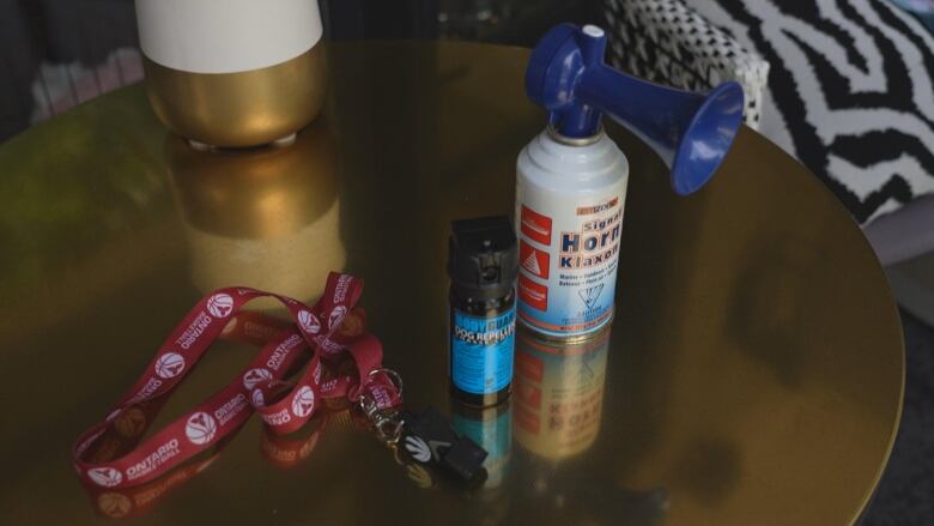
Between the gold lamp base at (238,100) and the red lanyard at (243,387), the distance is 240mm.
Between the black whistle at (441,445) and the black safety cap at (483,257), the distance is 115mm.
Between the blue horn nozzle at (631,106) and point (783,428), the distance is 205mm.
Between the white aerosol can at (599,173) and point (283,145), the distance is 346mm.
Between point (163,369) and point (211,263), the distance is 121mm.
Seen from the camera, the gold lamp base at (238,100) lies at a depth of 1054mm.
